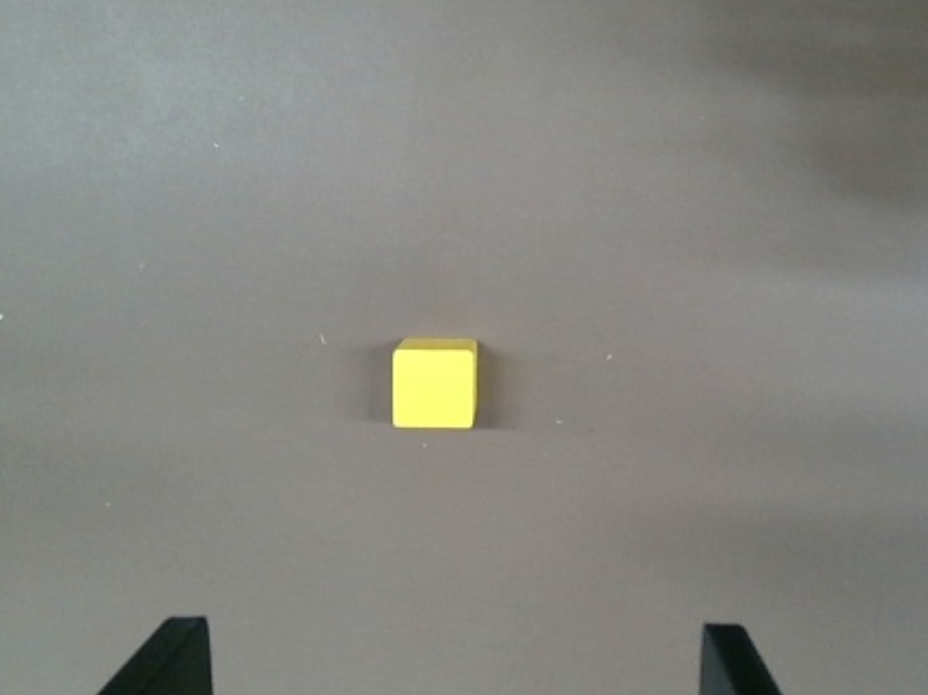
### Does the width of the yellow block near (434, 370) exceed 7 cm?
No

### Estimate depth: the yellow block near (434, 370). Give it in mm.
516

